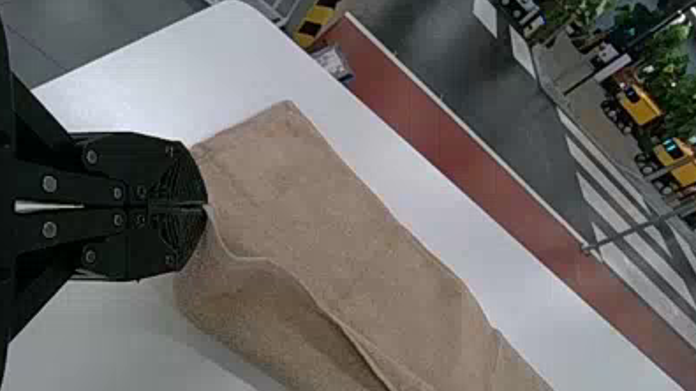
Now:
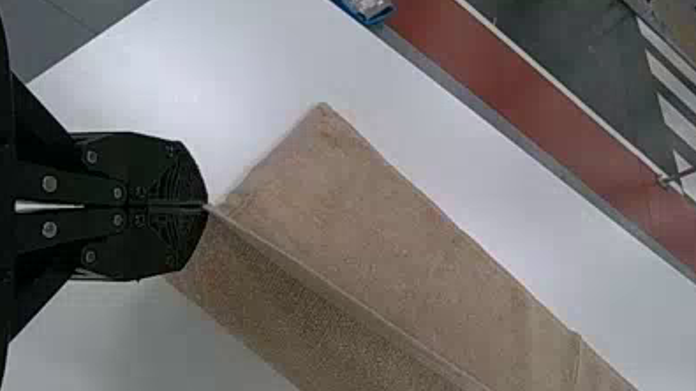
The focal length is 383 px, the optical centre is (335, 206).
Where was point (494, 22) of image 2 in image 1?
[441, 98]
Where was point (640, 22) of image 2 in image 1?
[559, 111]
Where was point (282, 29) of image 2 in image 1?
[263, 74]
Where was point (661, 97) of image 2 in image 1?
[579, 175]
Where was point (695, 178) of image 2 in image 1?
[610, 248]
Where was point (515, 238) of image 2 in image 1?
[465, 279]
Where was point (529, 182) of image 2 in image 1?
[476, 230]
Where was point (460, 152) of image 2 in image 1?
[417, 198]
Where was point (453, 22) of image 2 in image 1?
[405, 93]
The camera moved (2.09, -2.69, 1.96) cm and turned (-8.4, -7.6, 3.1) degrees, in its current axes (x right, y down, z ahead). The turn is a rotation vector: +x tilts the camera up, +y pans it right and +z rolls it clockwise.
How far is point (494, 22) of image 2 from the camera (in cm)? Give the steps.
In image 1: (441, 98)
Lens distortion: small
Corrected for the turn = (441, 98) rotated by (8.4, 7.6, -3.1) degrees = (498, 19)
Shift in x = 498 − 494 = 4 px, too small to triangulate
Estimated depth ≈ 281.4 cm
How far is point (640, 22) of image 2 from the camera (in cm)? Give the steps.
In image 1: (559, 111)
Lens distortion: small
Corrected for the turn = (559, 111) rotated by (8.4, 7.6, -3.1) degrees = (641, 20)
Shift in y = 20 − 22 = -2 px, too small to triangulate
Estimated depth ≈ 496.4 cm
